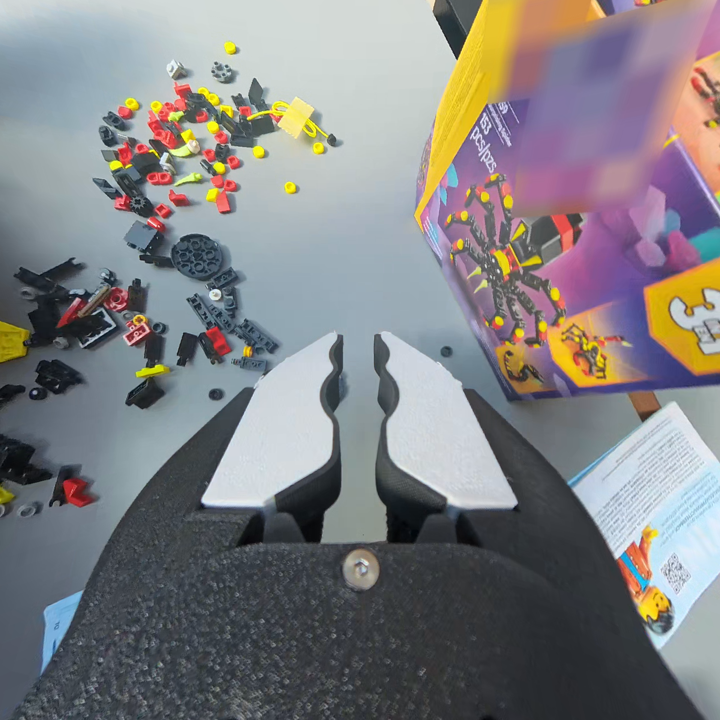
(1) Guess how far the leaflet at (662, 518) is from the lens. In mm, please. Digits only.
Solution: 205
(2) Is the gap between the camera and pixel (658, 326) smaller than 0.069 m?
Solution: no
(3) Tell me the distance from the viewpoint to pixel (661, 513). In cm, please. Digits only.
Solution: 20.5
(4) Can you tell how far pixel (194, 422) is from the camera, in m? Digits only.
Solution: 0.193
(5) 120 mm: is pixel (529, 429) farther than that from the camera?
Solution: yes
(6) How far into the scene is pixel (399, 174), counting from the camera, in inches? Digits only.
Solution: 9.4
